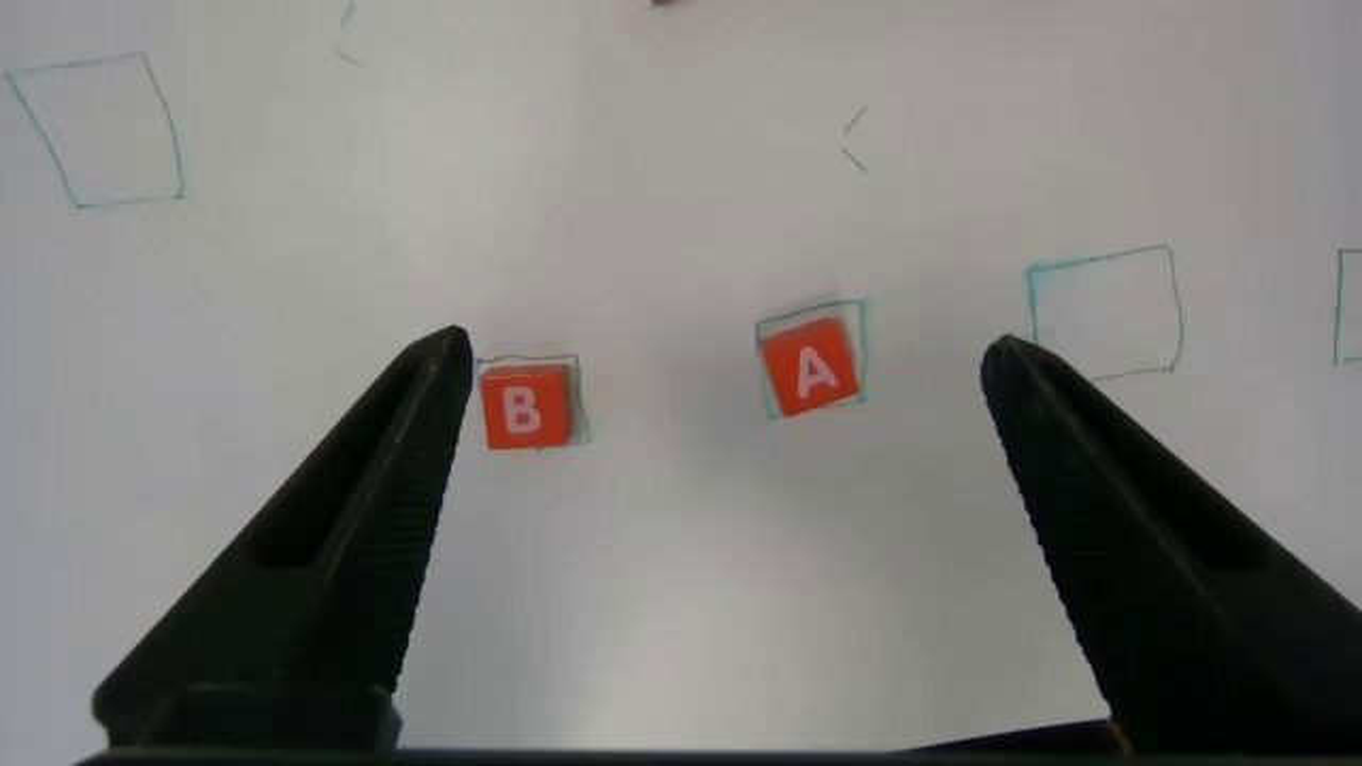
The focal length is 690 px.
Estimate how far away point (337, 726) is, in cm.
6.3
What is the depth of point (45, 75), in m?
0.242
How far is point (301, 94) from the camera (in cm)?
24.4
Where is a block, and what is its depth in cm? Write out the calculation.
Position in the image: (805, 352)
Edge pixels: (769, 380), (850, 353)
Apparent size = √((850 − 769)² + (380 − 353)²) = 85 px
Physical size ≈ 3.1 cm
Distance = focal length × physical size / apparent size = 690 × 3.1 / 85 = 25.2 cm
